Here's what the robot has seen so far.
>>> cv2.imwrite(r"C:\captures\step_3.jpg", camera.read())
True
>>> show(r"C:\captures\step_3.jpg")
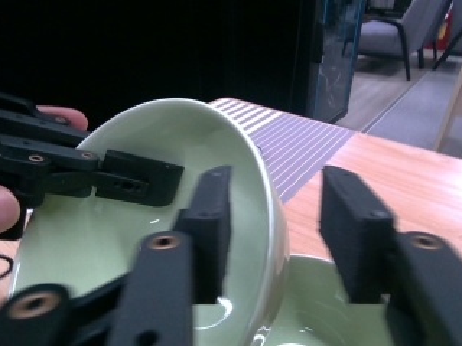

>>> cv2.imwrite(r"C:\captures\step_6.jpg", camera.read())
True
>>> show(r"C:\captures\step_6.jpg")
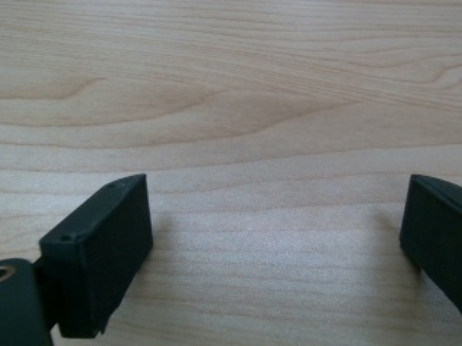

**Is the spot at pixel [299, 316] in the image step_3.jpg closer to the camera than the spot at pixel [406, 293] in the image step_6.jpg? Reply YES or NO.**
NO.

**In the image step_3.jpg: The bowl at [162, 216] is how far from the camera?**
Roughly 169 millimeters.

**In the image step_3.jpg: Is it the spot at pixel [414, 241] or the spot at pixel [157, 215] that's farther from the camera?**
The spot at pixel [157, 215].

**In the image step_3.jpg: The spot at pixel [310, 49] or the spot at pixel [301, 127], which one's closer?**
The spot at pixel [301, 127].

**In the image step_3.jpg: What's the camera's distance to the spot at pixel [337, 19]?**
Roughly 1556 millimeters.

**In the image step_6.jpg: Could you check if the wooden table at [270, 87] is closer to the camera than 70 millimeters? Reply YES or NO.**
NO.

